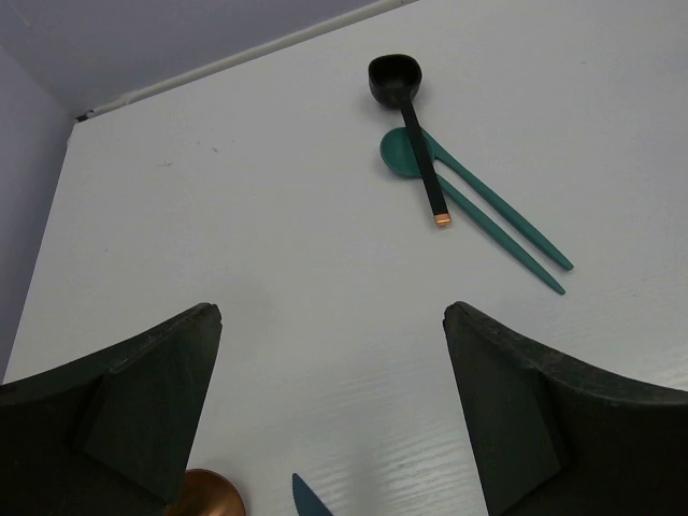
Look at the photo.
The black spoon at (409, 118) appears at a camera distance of thirty-four centimetres.
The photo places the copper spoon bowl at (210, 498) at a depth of twenty-two centimetres.
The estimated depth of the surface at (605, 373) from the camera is eight centimetres.
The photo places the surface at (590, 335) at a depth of twenty-three centimetres.
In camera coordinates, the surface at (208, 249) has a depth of thirty-four centimetres.
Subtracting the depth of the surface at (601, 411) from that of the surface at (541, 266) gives twenty centimetres.
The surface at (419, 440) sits twenty-three centimetres from the camera.
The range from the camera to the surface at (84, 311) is thirty-three centimetres.
